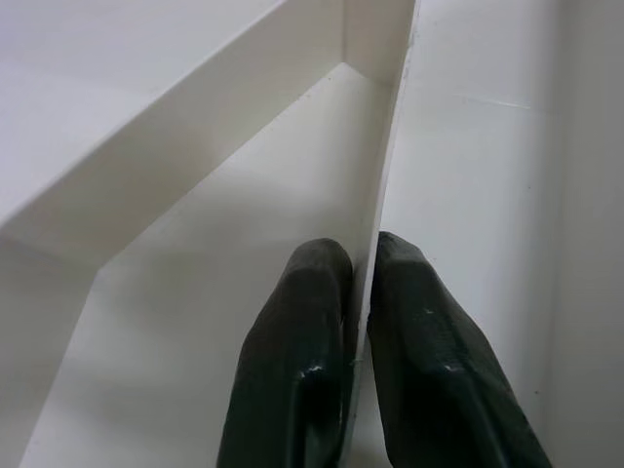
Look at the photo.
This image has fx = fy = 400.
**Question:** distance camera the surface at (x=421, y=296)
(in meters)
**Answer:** 0.066

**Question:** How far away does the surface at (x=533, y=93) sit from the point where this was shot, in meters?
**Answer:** 0.139

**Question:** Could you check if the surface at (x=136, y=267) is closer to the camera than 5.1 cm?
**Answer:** No

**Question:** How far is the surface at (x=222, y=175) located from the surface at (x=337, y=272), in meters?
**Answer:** 0.074

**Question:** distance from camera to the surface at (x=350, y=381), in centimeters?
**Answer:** 7.0

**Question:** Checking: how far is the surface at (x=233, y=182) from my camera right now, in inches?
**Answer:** 5.2

